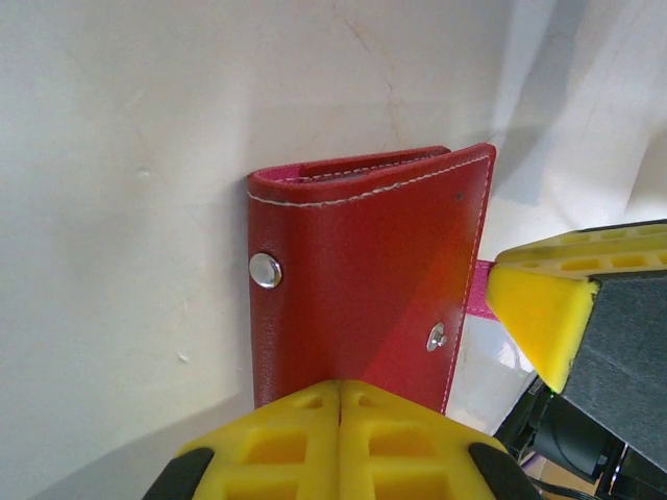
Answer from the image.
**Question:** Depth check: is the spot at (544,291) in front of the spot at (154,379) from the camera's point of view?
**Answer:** Nope.

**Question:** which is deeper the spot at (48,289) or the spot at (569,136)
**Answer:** The spot at (569,136).

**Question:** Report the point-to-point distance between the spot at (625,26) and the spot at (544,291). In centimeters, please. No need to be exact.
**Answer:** 22 cm.

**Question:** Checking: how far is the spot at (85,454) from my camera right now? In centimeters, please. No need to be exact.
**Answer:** 7 cm.

